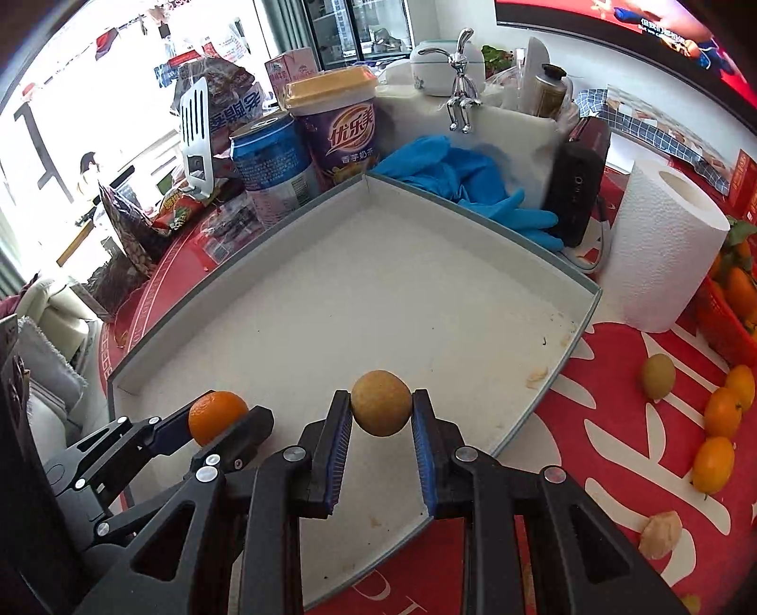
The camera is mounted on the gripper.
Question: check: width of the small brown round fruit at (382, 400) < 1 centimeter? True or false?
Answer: False.

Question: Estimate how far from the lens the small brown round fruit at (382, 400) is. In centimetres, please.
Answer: 10.6

